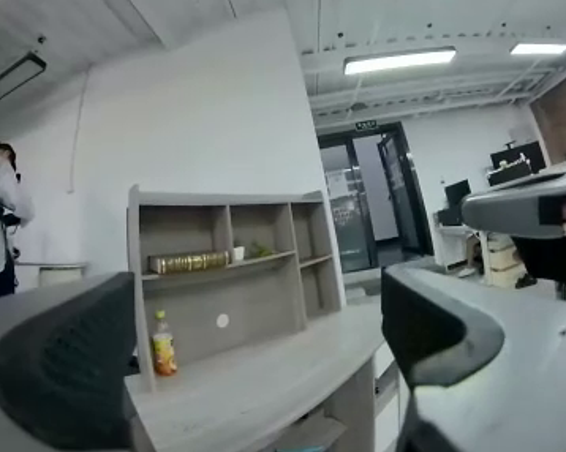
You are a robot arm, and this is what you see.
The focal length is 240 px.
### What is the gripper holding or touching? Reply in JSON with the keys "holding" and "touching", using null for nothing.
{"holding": null, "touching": null}

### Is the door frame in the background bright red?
No, it's dark, close to black.

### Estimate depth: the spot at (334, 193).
401 cm

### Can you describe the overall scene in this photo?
This is an indoor workspace with white walls and bright ceiling lights, seen from between dark gripper fingers. A desk with a grey shelf unit stands against the wall, with a few items on it. In the background there is a dark-framed glass door, some monitors, and a person at the left edge.

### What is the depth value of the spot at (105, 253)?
143 cm

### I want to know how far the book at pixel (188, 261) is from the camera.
68 cm

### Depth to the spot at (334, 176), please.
400 cm

